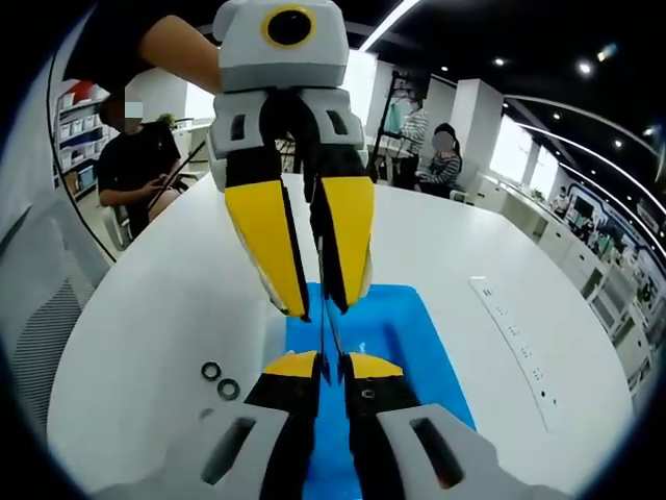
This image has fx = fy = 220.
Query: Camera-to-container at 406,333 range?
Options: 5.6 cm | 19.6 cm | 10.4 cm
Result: 19.6 cm
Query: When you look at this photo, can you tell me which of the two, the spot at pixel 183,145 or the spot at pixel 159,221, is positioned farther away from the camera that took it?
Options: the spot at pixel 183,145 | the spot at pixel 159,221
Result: the spot at pixel 183,145
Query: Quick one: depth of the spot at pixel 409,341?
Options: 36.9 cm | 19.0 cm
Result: 19.0 cm
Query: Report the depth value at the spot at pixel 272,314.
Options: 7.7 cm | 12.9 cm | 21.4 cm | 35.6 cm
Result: 21.4 cm
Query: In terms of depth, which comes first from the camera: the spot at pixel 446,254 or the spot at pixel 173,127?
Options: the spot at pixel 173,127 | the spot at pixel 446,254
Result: the spot at pixel 446,254
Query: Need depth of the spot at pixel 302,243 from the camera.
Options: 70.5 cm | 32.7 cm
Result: 32.7 cm
